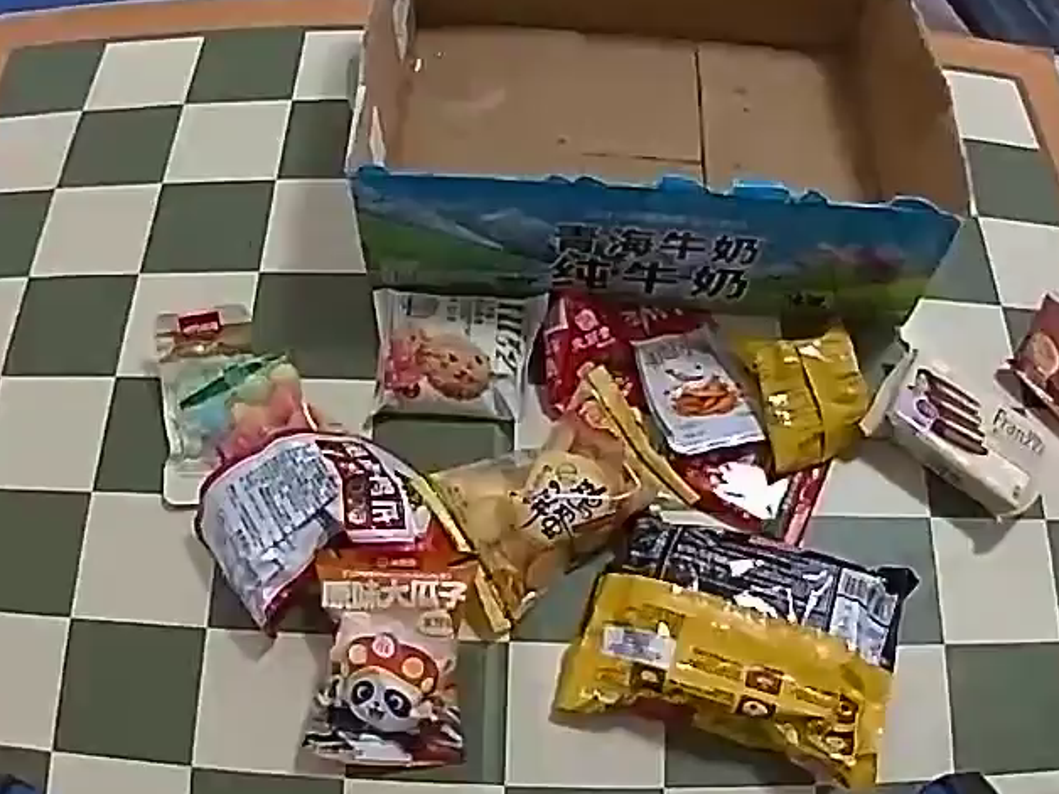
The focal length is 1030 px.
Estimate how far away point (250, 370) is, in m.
0.598
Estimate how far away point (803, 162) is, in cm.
66.9
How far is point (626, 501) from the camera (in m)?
0.536
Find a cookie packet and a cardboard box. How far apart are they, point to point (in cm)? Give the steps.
Cookie packet: pixel (452, 354), depth ≈ 58.9 cm
Cardboard box: pixel (631, 103), depth ≈ 68.9 cm
Offset in the image plane ≈ 22.9 cm
Depth offset = 68.9 - 58.9 = 10.0 cm
Straight-line distance = sqrt(offset in the image plane^2 + depth offset^2) = sqrt(22.9^2 + 10.0^2) = 25.0 cm
